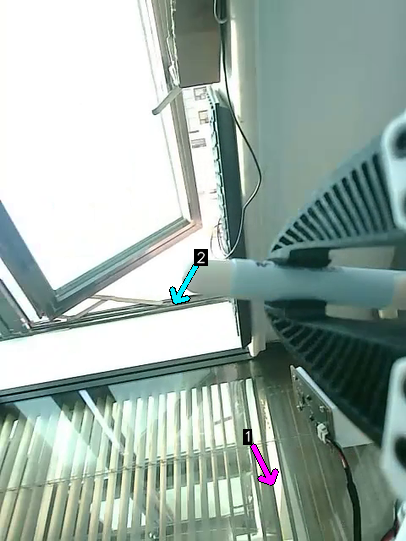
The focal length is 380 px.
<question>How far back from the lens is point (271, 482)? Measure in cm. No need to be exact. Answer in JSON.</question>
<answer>{"result_cm": 69}</answer>
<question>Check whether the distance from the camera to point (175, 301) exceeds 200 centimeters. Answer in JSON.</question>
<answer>{"result": false}</answer>
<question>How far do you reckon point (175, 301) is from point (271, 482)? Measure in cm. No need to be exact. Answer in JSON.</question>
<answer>{"result_cm": 46}</answer>
